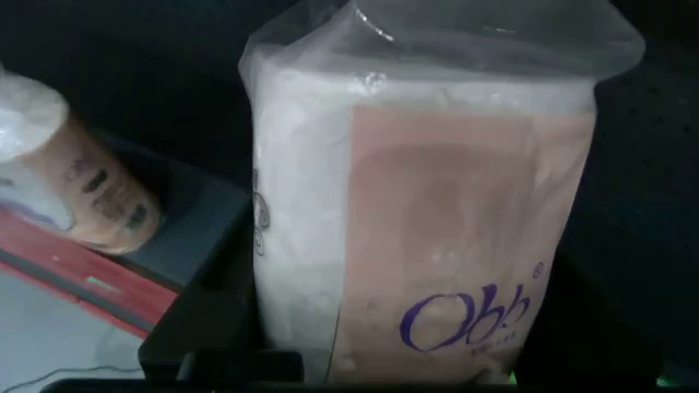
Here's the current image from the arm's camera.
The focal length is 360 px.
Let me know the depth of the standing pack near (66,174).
Roughly 0.268 m from the viewpoint.

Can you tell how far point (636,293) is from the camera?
The camera is 0.404 m from point (636,293).

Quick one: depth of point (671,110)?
Around 0.318 m.

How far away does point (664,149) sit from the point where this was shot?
0.346 m or so.

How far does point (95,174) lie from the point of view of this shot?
Around 0.295 m.

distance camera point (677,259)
The depth is 0.418 m.

